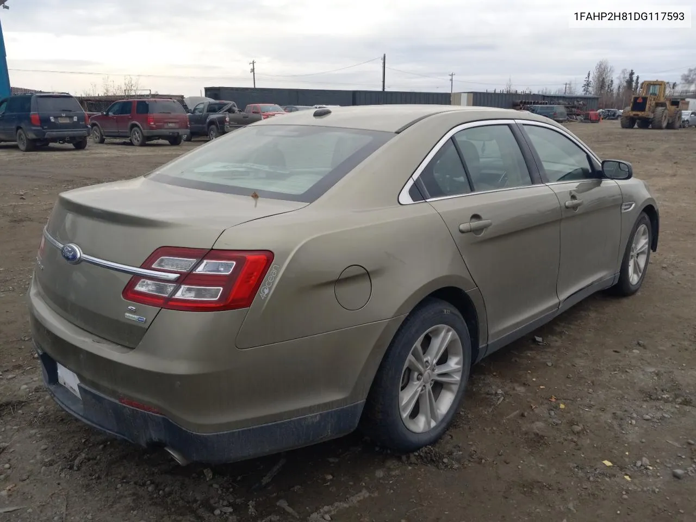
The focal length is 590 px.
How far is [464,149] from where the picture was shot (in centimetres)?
316

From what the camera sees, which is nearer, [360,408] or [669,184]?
[360,408]

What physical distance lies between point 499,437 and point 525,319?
772 mm

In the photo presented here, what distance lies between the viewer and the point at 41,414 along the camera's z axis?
121 inches

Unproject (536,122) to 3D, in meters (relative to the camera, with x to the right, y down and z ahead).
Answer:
(1.25, -0.92, 3.88)

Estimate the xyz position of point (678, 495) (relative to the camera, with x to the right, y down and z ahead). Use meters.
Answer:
(1.42, 1.01, 2.53)

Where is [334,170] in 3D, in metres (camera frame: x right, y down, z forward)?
(-0.06, -0.41, 2.68)

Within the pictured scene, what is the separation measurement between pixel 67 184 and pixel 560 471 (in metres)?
10.6

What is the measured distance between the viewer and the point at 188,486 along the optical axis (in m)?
2.55

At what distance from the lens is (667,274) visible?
5.69m

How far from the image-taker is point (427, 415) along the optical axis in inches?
110

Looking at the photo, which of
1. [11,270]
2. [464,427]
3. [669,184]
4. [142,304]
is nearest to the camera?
[142,304]

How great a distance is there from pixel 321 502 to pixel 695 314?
11.9 ft

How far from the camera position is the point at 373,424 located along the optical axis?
8.41 ft

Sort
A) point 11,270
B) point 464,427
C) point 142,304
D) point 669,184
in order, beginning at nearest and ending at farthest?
point 142,304
point 464,427
point 11,270
point 669,184

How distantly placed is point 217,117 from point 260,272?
69.0ft

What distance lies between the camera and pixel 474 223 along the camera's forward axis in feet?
9.64

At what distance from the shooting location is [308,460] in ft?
9.04

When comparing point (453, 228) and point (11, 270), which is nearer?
point (453, 228)

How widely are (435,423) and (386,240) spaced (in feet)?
3.23

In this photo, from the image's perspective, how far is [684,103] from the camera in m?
41.5

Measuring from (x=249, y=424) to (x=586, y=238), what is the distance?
2.81 metres
